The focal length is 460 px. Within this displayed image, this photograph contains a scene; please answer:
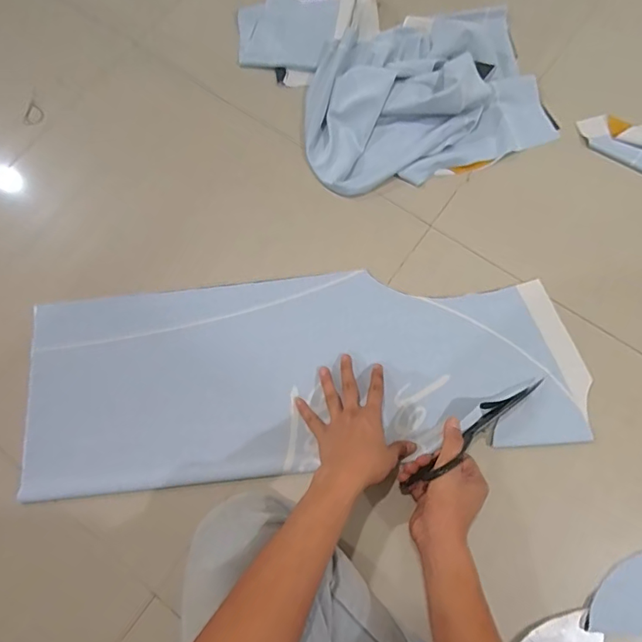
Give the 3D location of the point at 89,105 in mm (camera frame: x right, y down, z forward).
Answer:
(-398, -370, 796)

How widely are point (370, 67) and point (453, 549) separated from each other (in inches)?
27.24

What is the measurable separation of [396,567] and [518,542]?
146mm

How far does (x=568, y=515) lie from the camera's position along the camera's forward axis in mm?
548

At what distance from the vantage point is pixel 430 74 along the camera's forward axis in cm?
72.6

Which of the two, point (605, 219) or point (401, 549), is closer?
point (401, 549)

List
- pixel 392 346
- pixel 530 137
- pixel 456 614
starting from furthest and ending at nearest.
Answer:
pixel 530 137 > pixel 392 346 > pixel 456 614

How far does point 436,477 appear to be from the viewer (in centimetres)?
49.2

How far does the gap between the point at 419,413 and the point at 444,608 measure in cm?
23.0

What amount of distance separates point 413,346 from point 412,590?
29.0 centimetres

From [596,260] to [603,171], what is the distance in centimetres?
14.4

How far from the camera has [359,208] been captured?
2.272ft

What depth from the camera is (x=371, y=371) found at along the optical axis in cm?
60.6

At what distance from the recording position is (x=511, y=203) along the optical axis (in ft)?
2.241

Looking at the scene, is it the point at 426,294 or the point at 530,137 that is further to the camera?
the point at 530,137

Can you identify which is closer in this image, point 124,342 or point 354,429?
point 354,429

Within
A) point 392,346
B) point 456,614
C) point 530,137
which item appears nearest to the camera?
point 456,614

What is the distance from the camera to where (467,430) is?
56.0cm

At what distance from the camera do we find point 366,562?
551 mm

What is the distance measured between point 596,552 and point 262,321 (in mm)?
492

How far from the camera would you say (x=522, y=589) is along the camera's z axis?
1.739 feet

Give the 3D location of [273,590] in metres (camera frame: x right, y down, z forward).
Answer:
(-0.040, 0.227, 0.390)

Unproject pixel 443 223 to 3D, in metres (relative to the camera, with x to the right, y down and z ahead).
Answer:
(0.180, -0.143, 0.680)
